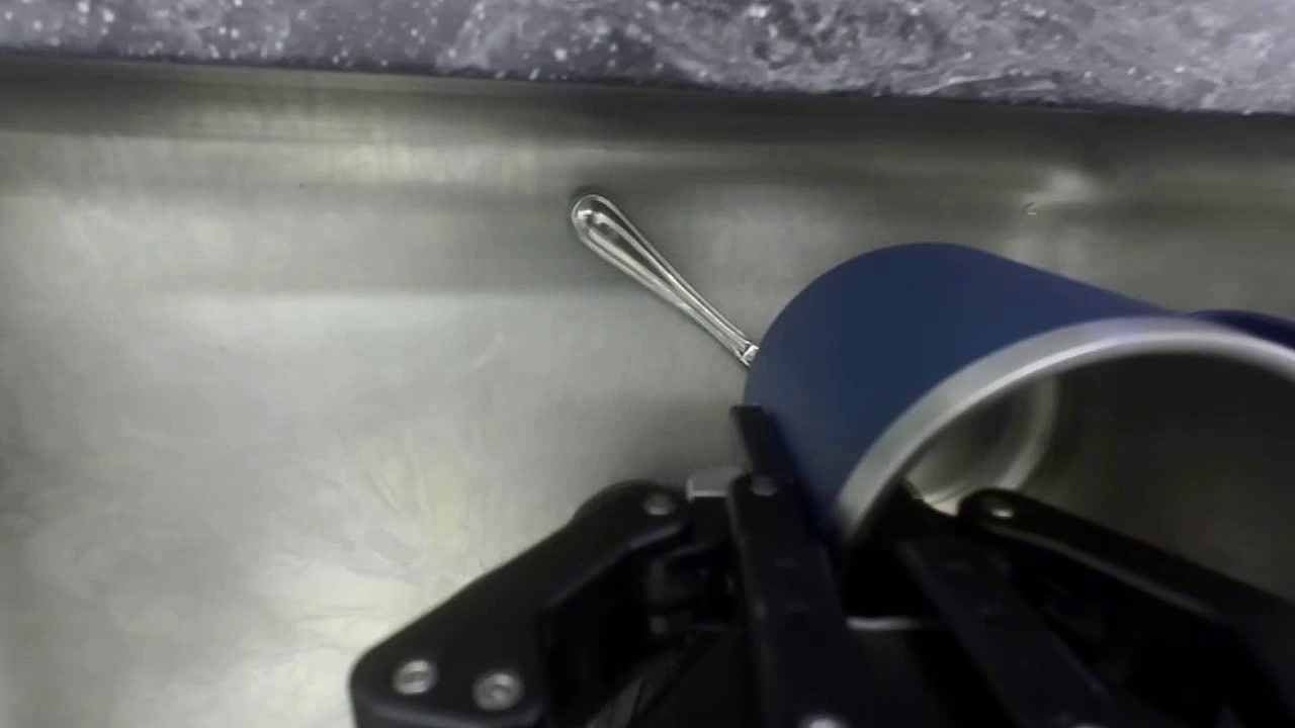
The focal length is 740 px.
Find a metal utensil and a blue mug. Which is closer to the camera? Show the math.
Metal utensil: at (609, 234), depth ≈ 31.6 cm
Blue mug: at (933, 347), depth ≈ 12.4 cm
Compare the depths: 12.4 < 31.6
Closer: blue mug
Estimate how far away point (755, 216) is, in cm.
33.3
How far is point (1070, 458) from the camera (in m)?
0.197
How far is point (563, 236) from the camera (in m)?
0.317
